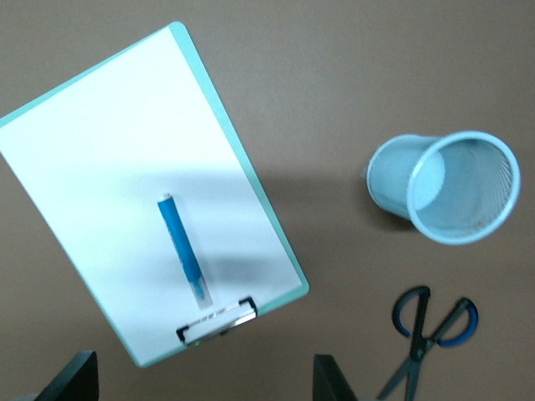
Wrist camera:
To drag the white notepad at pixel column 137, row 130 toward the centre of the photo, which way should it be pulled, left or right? right
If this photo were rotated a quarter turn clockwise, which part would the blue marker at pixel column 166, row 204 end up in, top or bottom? top
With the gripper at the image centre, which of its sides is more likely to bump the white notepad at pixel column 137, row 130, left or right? left
